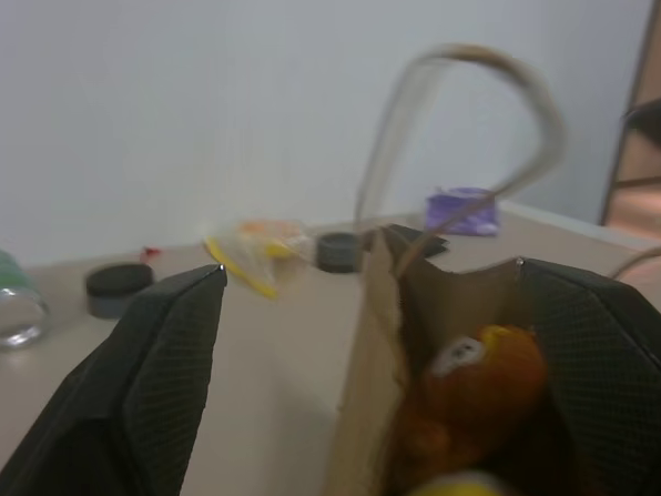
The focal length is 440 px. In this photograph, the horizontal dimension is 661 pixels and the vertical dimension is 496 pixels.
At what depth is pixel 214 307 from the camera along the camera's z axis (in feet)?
0.303

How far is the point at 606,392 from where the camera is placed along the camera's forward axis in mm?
70

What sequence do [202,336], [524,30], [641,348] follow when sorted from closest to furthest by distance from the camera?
[641,348], [202,336], [524,30]

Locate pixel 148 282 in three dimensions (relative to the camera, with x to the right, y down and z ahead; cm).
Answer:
(-18.9, 3.6, 45.4)

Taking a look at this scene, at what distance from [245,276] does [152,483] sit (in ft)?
1.511

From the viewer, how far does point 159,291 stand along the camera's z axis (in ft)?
0.256

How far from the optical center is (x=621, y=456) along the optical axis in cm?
6.6

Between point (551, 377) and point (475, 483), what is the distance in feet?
0.339

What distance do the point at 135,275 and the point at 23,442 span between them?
0.434 metres

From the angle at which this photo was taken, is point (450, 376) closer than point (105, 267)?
Yes

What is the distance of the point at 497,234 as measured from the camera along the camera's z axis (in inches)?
28.39

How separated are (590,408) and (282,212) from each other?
2.101 feet

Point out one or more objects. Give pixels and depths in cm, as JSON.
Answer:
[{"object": "brown monkey plush", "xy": [467, 394], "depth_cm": 17.9}]

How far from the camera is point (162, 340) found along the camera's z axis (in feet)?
0.223

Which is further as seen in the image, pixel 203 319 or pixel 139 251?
pixel 139 251

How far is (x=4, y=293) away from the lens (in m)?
0.387

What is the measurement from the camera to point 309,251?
556 millimetres

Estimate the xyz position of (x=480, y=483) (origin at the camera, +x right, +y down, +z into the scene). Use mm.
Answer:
(58, 91, 165)
